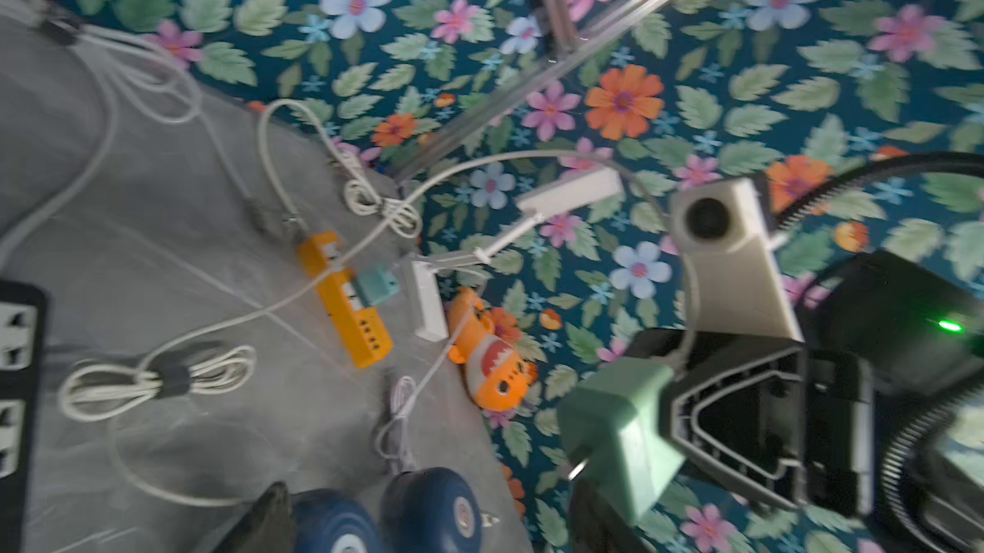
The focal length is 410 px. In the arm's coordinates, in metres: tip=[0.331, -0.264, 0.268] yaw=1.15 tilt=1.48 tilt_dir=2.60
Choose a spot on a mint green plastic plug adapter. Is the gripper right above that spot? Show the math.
Mint green plastic plug adapter: pixel (614, 438)
Going straight down, the gripper lands: below the picture
Error right in the picture ≈ 0.056 m
Error up in the picture ≈ 0.033 m
Picture right, in the arm's axes = (cos(yaw), sin(yaw)) = (cos(1.15), sin(1.15)) = (0.408, 0.913)
Picture up, in the arm's axes = (-sin(yaw), cos(yaw)) = (-0.913, 0.408)
Move = error right × picture right + error up × picture up = 0.056 × (0.408, 0.913) + 0.033 × (-0.913, 0.408) = (-0.007, 0.065) m
Goal = tip + move = (0.331, -0.264) + (-0.007, 0.065) = (0.324, -0.199) m
Length of the move = √((-0.007)² + 0.065²) = 0.065 m
Lined up (within 0.02 m)? 0.065 ≥ 0.02, so no
